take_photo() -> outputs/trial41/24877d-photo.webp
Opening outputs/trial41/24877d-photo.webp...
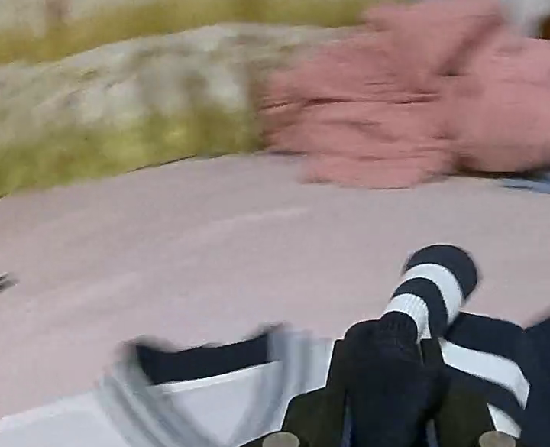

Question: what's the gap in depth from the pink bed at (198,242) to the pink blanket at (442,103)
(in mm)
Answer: approximately 174mm

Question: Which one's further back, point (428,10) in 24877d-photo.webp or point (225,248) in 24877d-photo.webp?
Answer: point (428,10) in 24877d-photo.webp

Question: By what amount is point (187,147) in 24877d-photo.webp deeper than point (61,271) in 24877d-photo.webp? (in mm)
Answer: approximately 528mm

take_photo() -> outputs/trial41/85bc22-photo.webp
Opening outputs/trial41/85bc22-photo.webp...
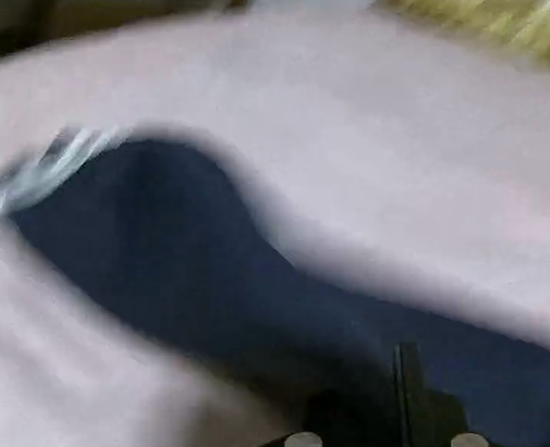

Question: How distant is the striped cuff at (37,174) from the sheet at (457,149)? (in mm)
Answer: approximately 346mm

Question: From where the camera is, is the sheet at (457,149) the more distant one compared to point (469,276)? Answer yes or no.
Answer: yes

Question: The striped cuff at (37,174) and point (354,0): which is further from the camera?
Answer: point (354,0)

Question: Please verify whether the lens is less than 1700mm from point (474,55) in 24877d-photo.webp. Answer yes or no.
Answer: yes

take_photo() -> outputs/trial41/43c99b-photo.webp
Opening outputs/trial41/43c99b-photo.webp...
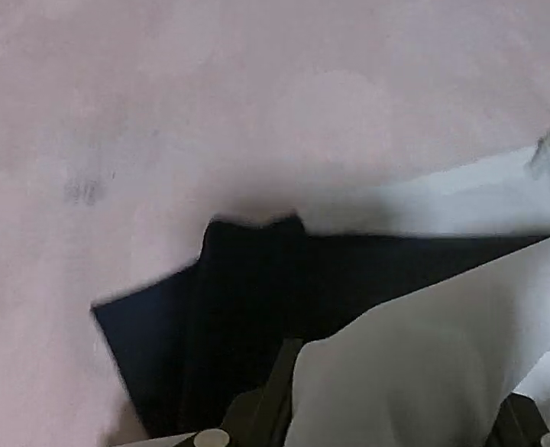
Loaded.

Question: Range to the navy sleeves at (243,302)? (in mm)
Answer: approximately 173mm

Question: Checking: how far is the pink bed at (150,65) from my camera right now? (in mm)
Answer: approximately 266mm

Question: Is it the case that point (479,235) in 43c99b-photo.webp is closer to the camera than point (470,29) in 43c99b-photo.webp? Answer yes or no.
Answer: yes

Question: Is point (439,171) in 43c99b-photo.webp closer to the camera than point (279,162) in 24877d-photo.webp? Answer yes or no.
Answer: yes

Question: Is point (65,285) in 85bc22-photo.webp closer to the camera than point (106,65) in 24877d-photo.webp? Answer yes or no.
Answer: yes

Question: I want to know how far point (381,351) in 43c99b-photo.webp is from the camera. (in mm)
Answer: approximately 92mm

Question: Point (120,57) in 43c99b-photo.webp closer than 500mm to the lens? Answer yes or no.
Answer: yes

